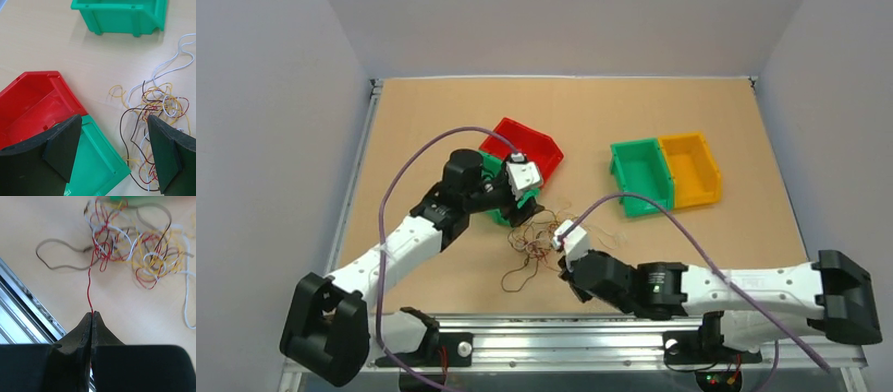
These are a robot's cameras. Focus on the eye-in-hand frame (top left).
Q: Along the direction of approach, how far does the green bin near <94, 163> lie ahead of the tips? Tell me briefly.
A: Approx. 0.011m.
Q: How far must the arm move sideways so the gripper is aligned with the green bin near <94, 163>? Tell me briefly.
A: Just about 0.041m to the left.
